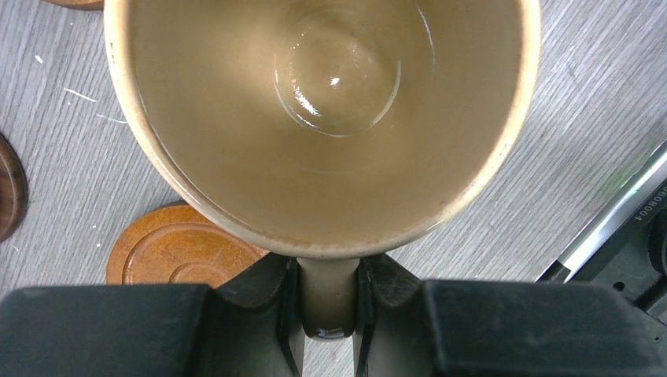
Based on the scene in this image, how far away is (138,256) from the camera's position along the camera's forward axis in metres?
0.189

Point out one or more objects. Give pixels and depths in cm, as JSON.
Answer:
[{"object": "brown coaster", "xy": [177, 247], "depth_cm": 18.8}, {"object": "beige cup", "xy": [326, 118], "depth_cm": 14.0}]

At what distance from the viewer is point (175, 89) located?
0.089m

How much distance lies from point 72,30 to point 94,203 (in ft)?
0.297

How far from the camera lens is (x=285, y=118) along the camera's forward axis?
13.4cm

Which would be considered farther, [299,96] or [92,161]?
[92,161]

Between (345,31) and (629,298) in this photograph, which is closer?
(345,31)

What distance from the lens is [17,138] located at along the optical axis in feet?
0.600

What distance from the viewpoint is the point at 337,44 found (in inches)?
5.28

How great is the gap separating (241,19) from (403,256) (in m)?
0.143

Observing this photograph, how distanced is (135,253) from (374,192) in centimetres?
15.4

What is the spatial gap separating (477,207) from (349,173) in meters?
0.101

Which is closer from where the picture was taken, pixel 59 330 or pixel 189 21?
pixel 59 330

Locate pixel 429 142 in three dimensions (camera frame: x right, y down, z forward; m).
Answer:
(0.029, -0.015, 0.103)

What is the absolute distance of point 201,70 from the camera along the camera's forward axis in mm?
101

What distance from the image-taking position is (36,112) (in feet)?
0.586

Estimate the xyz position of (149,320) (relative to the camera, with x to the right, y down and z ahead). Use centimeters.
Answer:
(-1.7, 1.2, 3.2)

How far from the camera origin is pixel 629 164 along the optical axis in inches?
6.83
